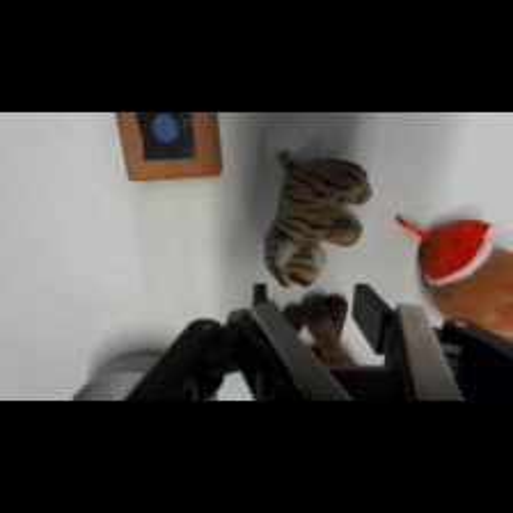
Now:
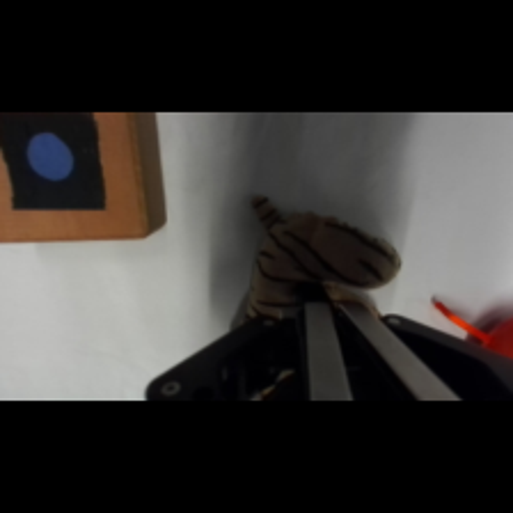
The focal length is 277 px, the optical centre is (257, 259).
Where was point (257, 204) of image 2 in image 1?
[281, 157]
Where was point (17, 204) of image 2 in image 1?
[145, 157]
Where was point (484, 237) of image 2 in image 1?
[427, 172]
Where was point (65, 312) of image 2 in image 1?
[158, 232]
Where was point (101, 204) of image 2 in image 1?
[193, 155]
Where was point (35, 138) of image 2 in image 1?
[157, 118]
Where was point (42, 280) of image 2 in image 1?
[145, 211]
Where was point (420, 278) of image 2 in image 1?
[386, 202]
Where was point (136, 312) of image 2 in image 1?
[203, 231]
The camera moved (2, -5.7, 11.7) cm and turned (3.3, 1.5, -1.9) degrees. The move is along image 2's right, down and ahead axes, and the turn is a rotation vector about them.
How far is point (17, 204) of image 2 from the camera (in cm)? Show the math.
Same point in image 1: (145, 157)
Lens distortion: small
Without the rotation = (145, 157) rotated by (-3.3, -1.5, 1.9) degrees = (142, 170)
Disparity in x = 142 - 17 = 125 px
Pixels from centre = 142 - 257 = -115 px
Depth = (focal length * move right - pixels from centre * move ahead) / disparity = (277 * 2 - (-115) * 11.7) / 125 = (554 - (-1345.5)) / 125 = 1899.5 / 125 = 15.2 cm
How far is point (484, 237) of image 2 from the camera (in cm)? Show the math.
Same point in image 1: (427, 172)
Lens distortion: small
Without the rotation = (427, 172) rotated by (-3.3, -1.5, 1.9) degrees = (417, 196)
Disparity in x = 417 - 484 = -67 px
Pixels from centre = 417 - 257 = 160 px
Depth = (focal length * move right - pixels from centre * move ahead) / disparity = (277 * 2 - 160 * 11.7) / (-67) = (554 - 1872) / (-67) = -1318 / (-67) = 19.7 cm
